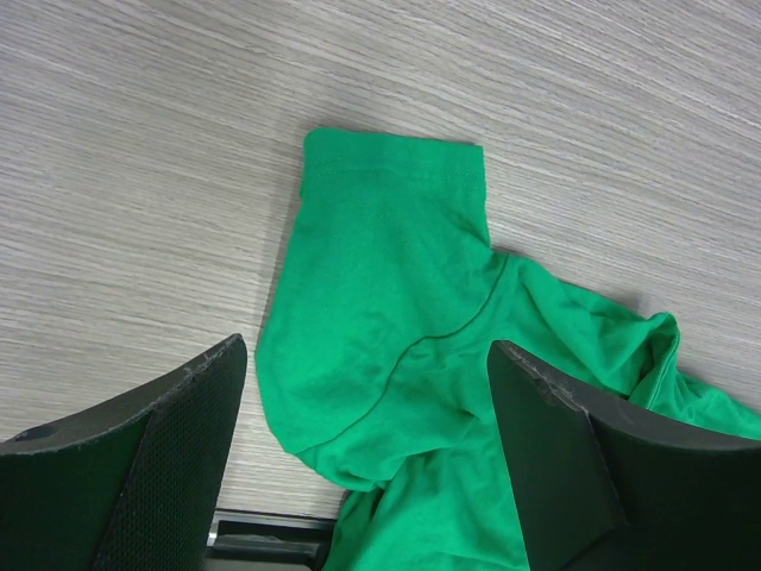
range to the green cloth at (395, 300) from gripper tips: 0.113 m.
